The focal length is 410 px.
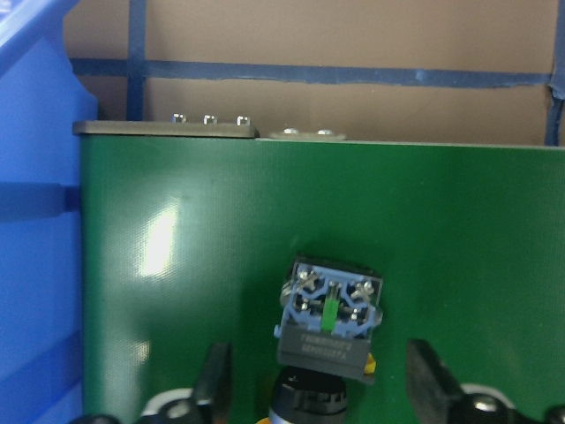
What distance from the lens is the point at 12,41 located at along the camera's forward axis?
0.151 m

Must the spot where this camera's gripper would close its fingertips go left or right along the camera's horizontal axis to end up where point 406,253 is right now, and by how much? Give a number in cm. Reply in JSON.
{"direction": "right", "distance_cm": 4.0}

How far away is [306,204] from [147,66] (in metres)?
0.130

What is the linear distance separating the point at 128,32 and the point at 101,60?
22mm

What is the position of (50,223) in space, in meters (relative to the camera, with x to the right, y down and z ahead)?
(-0.105, 0.005, 0.181)

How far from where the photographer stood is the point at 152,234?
0.182m

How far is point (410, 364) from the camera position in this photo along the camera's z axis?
0.481 feet

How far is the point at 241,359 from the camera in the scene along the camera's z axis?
183 millimetres

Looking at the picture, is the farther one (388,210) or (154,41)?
(154,41)

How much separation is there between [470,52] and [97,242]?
0.706 ft

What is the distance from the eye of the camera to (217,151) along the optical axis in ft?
0.583

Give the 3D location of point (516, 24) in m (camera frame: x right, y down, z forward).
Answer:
(0.125, -0.102, 0.221)

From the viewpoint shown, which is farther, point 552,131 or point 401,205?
point 552,131

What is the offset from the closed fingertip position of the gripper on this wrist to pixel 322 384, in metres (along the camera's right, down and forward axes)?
(0.003, 0.013, 0.009)

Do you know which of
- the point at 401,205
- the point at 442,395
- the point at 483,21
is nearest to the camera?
the point at 442,395

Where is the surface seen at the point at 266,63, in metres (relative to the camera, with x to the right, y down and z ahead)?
(-0.011, -0.083, 0.229)

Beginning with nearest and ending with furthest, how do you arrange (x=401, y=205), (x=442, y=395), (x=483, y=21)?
(x=442, y=395), (x=401, y=205), (x=483, y=21)

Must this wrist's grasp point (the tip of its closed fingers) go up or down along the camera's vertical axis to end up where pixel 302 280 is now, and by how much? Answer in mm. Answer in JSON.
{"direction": "up", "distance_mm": 30}

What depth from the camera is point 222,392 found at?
5.25 inches

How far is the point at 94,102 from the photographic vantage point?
0.742 ft

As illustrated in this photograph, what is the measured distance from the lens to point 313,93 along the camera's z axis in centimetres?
22.9

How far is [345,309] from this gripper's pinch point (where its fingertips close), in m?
0.023

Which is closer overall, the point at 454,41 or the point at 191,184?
the point at 191,184

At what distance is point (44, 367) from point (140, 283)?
5.9 cm

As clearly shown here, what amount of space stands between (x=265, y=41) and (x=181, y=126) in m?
0.083

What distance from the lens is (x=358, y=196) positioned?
6.93 inches

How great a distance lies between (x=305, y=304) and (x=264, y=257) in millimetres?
28
